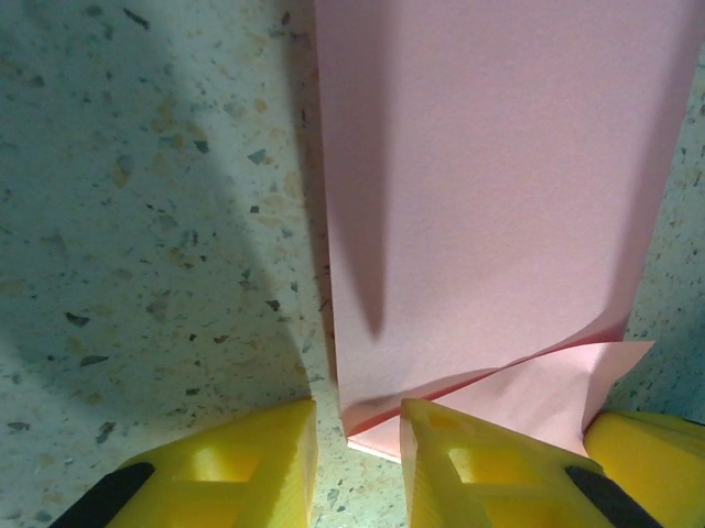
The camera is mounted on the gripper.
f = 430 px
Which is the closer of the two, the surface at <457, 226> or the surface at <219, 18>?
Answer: the surface at <219, 18>
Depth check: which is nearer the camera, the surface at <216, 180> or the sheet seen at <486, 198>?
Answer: the surface at <216, 180>
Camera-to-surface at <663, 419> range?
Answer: 151 mm
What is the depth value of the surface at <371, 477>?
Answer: 107 mm
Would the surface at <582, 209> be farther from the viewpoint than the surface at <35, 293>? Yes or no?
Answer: yes
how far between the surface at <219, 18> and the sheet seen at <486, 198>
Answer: 62 mm
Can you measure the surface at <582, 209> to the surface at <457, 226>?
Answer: 40 mm
